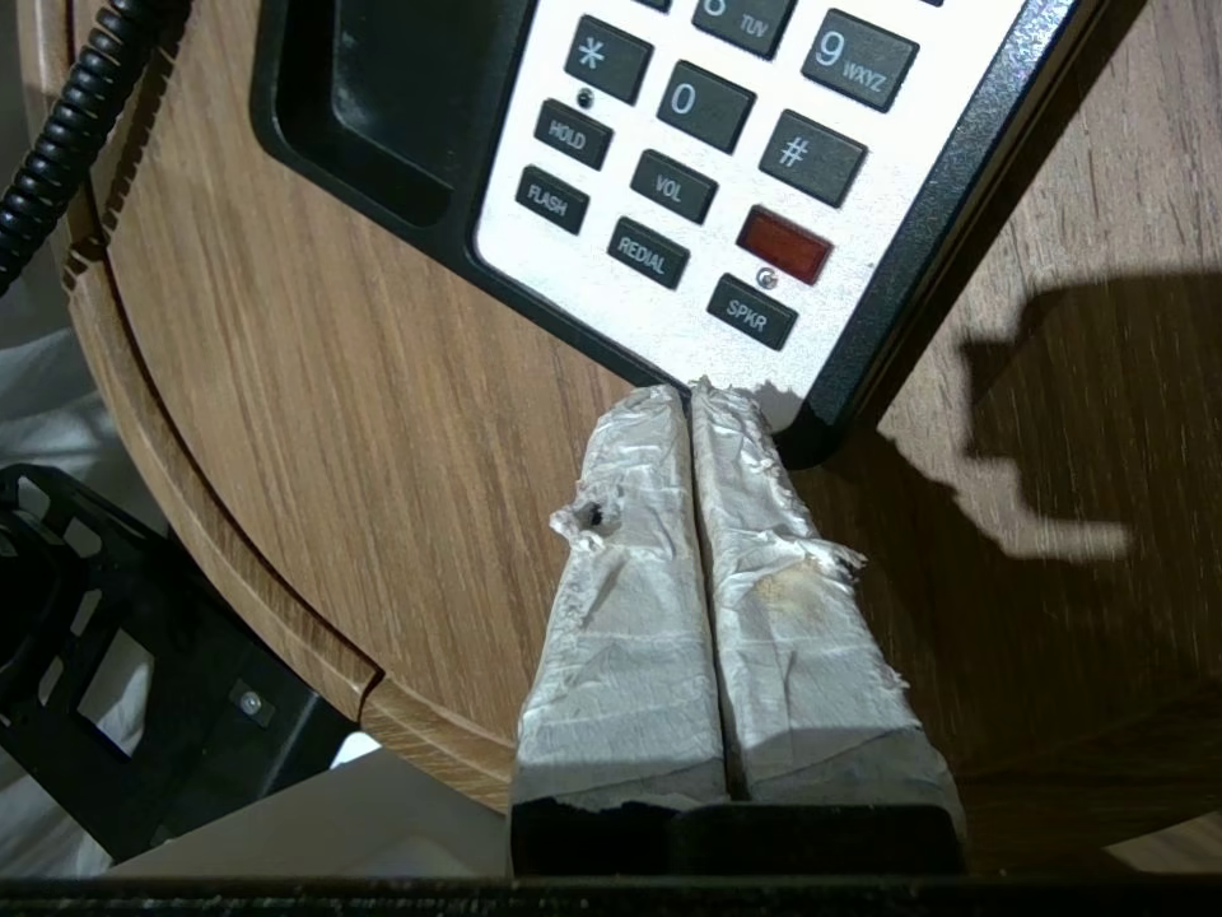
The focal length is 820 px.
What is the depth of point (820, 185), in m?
0.131
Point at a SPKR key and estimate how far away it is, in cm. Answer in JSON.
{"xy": [751, 312], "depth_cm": 14.3}
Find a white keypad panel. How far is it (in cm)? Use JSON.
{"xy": [688, 333], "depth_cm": 15.1}
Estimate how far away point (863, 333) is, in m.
0.135
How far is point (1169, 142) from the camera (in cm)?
14.0
